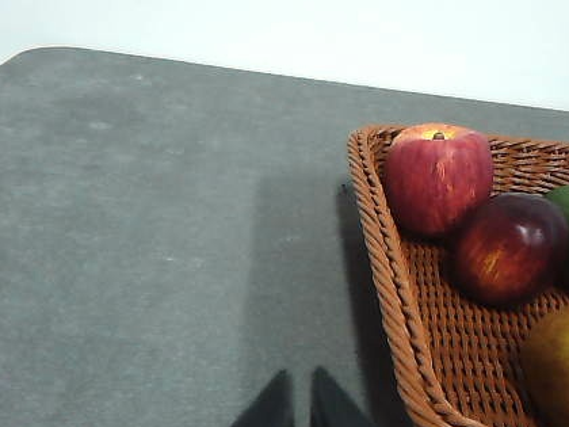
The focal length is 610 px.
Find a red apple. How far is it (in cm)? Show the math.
Pixel: (438, 171)
Endpoints: (438, 124), (438, 235)
Apparent size = 235 - 124 = 111 px
Physical size ≈ 7.3 cm
Distance from the camera = focal length * physical size / apparent size = 610 * 7.3 / 111 = 40.1 cm
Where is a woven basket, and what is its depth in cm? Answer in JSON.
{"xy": [453, 346], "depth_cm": 31.7}
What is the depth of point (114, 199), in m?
0.42
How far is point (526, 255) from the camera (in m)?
0.32
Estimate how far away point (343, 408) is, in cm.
10.3
